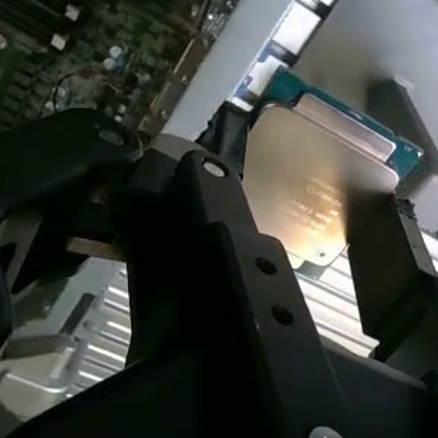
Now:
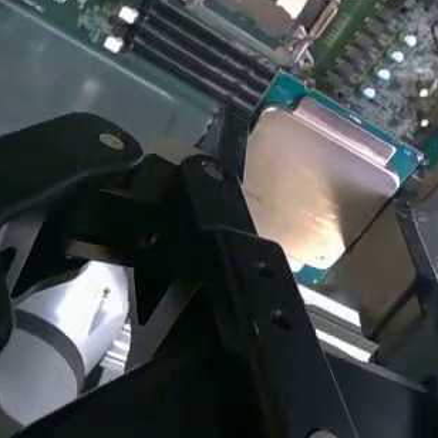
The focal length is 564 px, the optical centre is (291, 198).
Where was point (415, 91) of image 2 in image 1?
hidden
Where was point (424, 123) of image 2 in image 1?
hidden
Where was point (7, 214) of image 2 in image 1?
on the gripper
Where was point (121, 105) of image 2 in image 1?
out of view
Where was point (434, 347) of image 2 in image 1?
on the gripper
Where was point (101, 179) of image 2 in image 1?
on the gripper
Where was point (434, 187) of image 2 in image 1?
hidden
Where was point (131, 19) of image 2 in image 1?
out of view
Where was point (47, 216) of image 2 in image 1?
on the gripper
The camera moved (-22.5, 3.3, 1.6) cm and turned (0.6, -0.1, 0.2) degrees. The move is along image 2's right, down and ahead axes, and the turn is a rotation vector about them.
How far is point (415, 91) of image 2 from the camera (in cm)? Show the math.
Match in image 1: hidden, so can't triangulate
Estimated depth: about 37.5 cm
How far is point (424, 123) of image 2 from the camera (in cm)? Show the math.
Match in image 1: hidden, so can't triangulate
Estimated depth: about 37.5 cm
